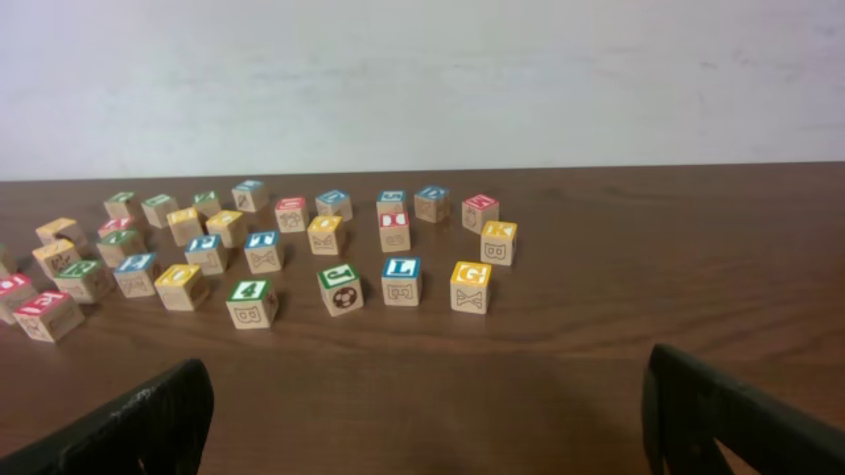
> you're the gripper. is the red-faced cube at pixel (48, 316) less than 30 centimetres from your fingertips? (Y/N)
N.
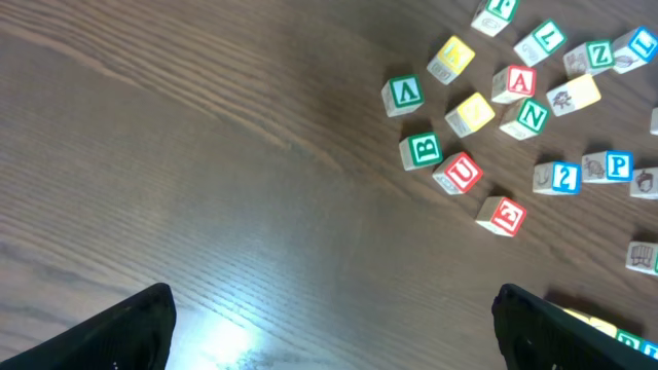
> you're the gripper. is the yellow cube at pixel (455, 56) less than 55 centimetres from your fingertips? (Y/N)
Y.
